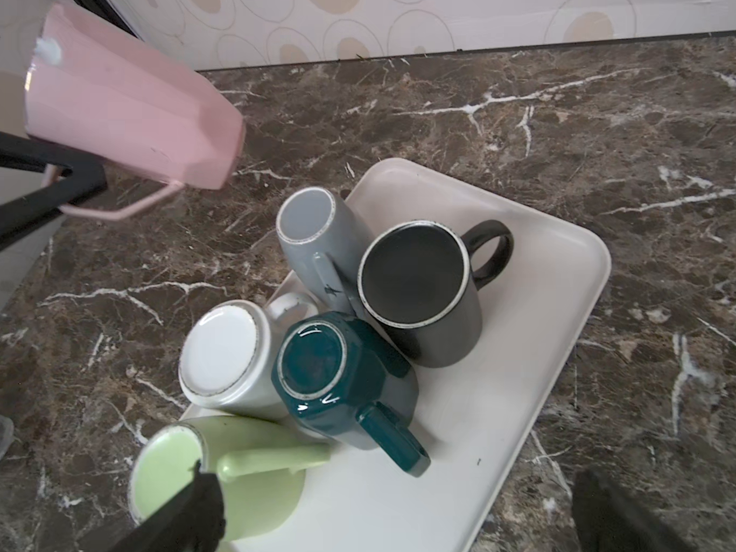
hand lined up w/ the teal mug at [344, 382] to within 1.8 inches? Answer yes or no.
no
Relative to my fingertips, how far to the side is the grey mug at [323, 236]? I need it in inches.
2 inches to the left
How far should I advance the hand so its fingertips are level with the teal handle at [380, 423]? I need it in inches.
approx. 4 inches
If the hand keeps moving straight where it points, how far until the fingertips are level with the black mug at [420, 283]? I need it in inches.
approx. 6 inches
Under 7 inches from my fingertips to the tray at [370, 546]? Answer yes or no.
no
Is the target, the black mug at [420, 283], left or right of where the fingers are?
right
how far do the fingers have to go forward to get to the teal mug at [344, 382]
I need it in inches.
approx. 4 inches
